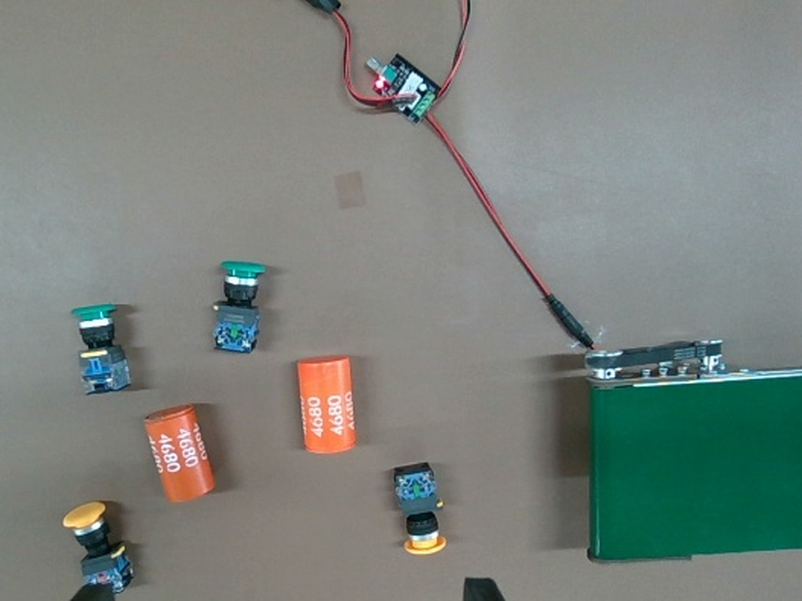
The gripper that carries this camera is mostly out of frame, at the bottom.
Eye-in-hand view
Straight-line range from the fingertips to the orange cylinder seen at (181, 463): 37.8 centimetres.
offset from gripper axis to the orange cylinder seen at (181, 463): Left: 12.2 centimetres, then down: 5.0 centimetres.
